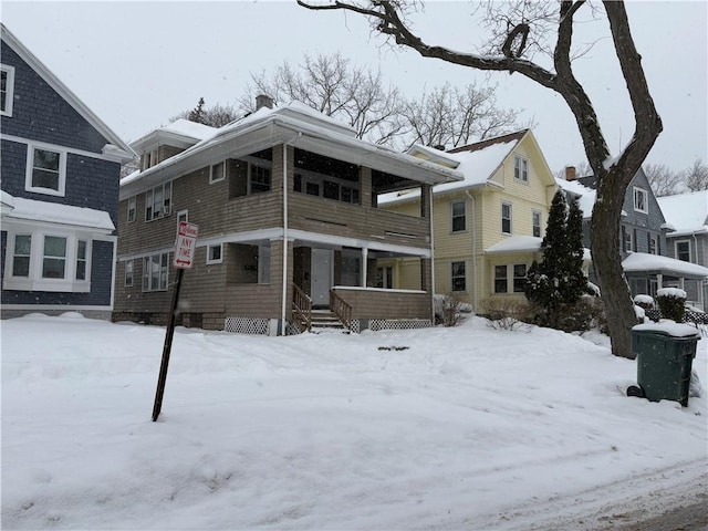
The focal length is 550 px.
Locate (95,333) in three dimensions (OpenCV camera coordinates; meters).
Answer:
(-5.33, 1.40, 11.36)

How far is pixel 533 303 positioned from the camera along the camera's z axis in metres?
18.8

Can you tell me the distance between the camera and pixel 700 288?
34688 mm

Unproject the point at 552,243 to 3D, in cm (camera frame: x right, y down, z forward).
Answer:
(698, -76, 1934)

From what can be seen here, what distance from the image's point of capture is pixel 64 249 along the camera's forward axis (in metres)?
16.6

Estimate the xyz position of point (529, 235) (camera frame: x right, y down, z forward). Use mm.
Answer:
(8333, -1446, 26156)

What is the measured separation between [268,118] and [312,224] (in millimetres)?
3490

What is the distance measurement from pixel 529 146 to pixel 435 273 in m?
7.75

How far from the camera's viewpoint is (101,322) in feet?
52.5

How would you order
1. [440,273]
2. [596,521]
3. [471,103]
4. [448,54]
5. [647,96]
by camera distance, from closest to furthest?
[596,521] → [647,96] → [448,54] → [440,273] → [471,103]

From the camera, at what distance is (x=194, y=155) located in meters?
18.3

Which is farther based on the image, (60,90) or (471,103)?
(471,103)

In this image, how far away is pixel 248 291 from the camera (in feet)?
55.4

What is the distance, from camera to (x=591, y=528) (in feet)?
13.1

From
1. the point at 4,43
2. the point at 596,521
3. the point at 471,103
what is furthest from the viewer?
the point at 471,103

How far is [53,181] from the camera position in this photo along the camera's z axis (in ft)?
55.6

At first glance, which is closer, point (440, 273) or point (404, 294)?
point (404, 294)

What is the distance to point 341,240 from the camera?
58.1ft

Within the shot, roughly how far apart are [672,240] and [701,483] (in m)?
36.4

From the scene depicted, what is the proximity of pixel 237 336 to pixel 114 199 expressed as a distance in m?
7.74

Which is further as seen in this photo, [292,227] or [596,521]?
[292,227]

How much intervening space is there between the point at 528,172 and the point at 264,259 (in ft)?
47.7

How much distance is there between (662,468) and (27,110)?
59.6 ft
